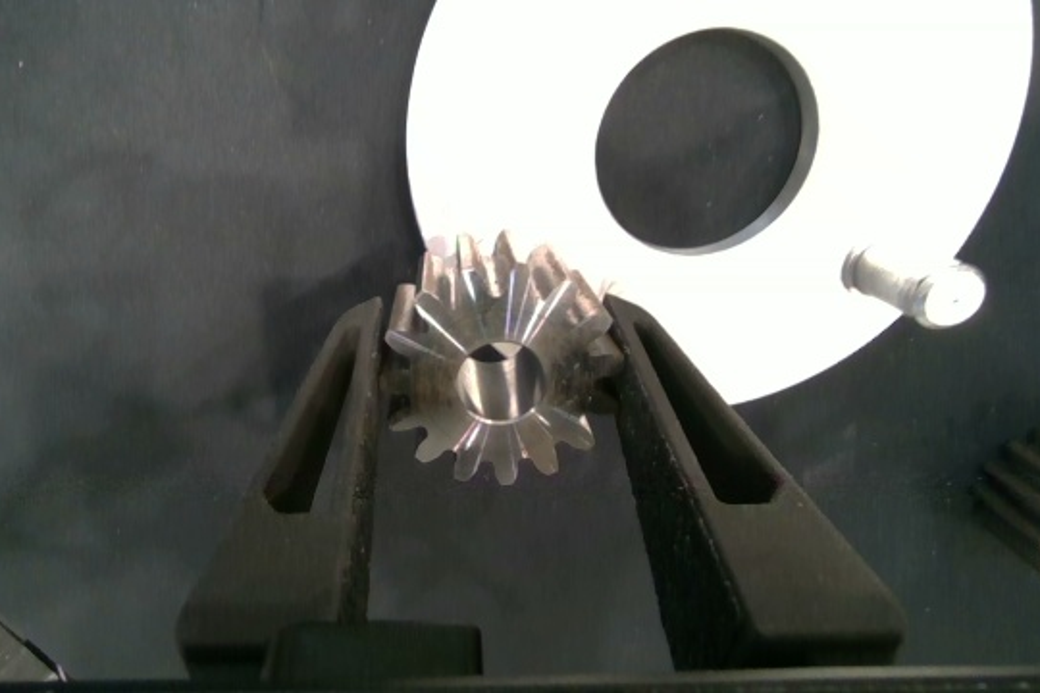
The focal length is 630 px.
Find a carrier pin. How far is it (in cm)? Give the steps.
Location: (911, 285)
Endpoints: (907, 316), (917, 261)
Size in the image = √((917 - 907)² + (316 - 261)²) = 56 px
Actual size ≈ 1.2 cm
Distance = focal length × actual size / size in the image = 630 × 1.2 / 56 = 13.5 cm
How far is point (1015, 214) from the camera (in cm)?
15.1
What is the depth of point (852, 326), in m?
0.16
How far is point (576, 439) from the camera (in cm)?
11.0
